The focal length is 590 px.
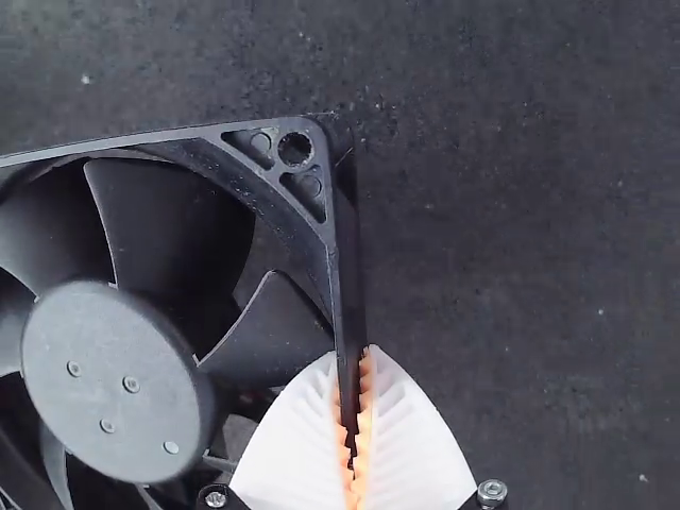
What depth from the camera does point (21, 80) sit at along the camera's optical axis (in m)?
0.174

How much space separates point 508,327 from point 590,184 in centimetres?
5.3

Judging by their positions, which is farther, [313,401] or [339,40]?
[339,40]

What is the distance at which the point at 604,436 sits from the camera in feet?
0.617

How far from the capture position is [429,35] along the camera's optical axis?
15.8 cm

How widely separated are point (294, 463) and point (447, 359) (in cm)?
8.6

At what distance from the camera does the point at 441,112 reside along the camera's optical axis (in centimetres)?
16.5

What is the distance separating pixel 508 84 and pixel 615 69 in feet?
0.122

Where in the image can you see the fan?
[160, 320]

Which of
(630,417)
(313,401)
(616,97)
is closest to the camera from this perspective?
(313,401)

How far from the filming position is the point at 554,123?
162 mm

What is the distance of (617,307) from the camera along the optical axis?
0.577 ft

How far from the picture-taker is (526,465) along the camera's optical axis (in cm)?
19.4

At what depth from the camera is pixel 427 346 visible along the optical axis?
0.612 ft

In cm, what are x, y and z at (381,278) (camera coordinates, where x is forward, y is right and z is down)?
(18.2, 1.0, 0.3)

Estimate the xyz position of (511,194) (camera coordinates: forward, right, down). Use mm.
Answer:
(170, 49, -22)

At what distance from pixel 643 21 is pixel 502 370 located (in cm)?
12.7

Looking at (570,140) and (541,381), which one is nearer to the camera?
(570,140)
